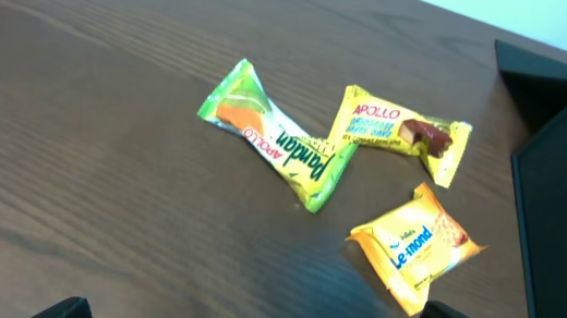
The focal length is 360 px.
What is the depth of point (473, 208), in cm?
28.0
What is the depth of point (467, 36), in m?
0.463
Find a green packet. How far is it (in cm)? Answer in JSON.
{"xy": [309, 159], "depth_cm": 24.0}
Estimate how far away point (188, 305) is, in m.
0.200
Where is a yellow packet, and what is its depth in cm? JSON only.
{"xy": [415, 243], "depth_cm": 21.8}
